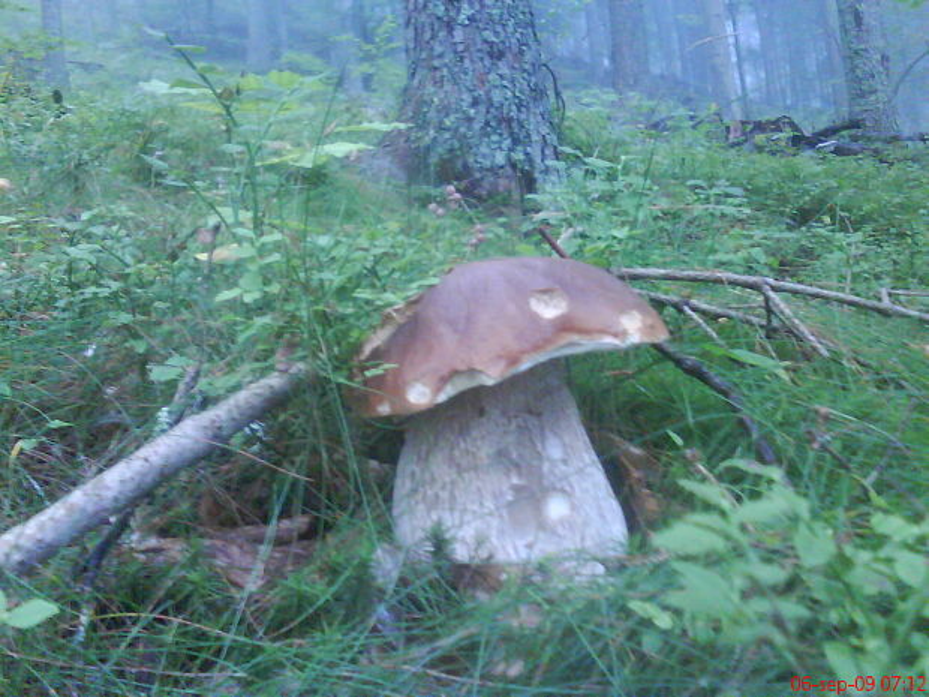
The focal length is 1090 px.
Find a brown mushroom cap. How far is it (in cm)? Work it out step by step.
Pixel: (498, 329)
Opposite edges: (360, 361), (633, 293)
Span in pixels = √((633 − 360)² + (361 − 293)²) = 281 px
Real span ≈ 14.8 cm
Distance from the camera = focal length × real span / span in pixels = 1090 × 14.8 / 281 = 57.4 cm
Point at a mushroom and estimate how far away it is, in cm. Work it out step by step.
Pixel: (502, 409)
Opposite edges: (484, 562), (514, 260)
Span in pixels = √((514 − 484)² + (562 − 260)²) = 303 px
Real span ≈ 16.6 cm
Distance from the camera = focal length × real span / span in pixels = 1090 × 16.6 / 303 = 59.7 cm
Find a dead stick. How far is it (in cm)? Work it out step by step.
Pixel: (704, 378)
Opposite edges: (537, 228), (776, 456)
Span in pixels = √((776 − 537)² + (456 − 228)²) = 330 px
Real span ≈ 19.8 cm
Distance from the camera = focal length × real span / span in pixels = 1090 × 19.8 / 330 = 65.4 cm
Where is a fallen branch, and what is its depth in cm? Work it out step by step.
Pixel: (769, 284)
Opposite edges: (616, 269), (928, 314)
Span in pixels = √((928 − 616)² + (314 − 269)²) = 315 px
Real span ≈ 20.4 cm
Distance from the camera = focal length × real span / span in pixels = 1090 × 20.4 / 315 = 70.6 cm
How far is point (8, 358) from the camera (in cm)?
70.1
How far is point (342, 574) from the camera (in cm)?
55.9
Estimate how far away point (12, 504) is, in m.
0.612
